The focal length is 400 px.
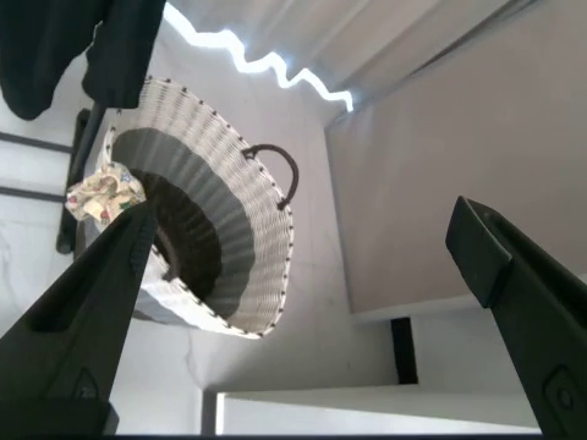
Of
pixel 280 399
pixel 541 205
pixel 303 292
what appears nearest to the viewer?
pixel 280 399

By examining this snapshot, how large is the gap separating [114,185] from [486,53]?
1.186 meters

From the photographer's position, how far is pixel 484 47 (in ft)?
4.079

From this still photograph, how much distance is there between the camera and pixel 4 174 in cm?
91.8

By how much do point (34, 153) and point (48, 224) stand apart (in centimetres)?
19.0

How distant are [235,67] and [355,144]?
21.33 inches

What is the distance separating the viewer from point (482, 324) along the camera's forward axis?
49.74 inches

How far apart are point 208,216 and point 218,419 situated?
0.503 meters

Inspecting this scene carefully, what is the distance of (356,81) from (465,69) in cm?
50.6

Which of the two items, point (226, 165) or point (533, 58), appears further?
point (533, 58)

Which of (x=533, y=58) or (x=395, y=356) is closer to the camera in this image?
(x=533, y=58)

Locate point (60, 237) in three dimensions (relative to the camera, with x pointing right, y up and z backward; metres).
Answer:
(-0.573, -0.044, -0.942)

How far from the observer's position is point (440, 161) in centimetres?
128.7

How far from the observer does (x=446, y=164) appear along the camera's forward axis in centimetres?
127.2

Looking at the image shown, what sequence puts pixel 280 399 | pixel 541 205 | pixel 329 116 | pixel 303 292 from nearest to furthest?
pixel 280 399, pixel 541 205, pixel 303 292, pixel 329 116

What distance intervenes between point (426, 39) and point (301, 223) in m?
0.795

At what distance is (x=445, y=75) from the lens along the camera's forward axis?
1330 mm

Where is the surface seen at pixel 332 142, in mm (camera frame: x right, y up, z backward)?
(158, 322, -1651)

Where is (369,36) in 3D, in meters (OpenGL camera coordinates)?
(0.276, 0.667, -1.444)

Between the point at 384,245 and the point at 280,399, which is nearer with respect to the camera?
the point at 280,399

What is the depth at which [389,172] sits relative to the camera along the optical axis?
1.422 m

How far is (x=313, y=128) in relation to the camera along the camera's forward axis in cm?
162.4

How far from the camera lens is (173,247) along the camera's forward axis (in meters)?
1.008
